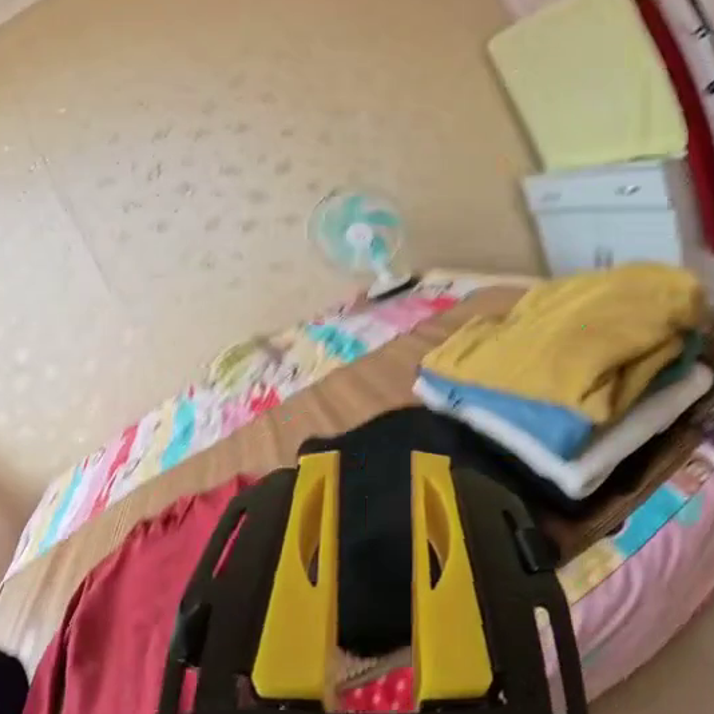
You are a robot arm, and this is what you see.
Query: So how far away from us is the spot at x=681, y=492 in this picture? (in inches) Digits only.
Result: 12.5
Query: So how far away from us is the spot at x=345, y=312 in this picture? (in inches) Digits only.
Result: 69.3
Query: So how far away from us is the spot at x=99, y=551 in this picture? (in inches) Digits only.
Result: 30.6
